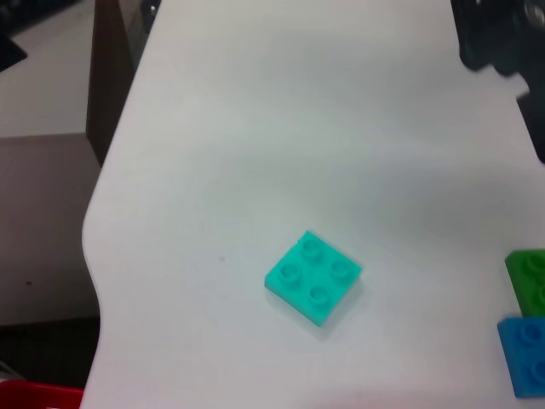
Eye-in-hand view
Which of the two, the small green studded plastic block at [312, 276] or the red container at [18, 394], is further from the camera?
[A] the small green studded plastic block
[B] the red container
[B]
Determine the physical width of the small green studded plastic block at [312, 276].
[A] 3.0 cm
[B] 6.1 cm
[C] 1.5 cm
[A]
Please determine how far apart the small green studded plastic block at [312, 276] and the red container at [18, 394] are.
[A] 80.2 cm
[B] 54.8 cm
[B]
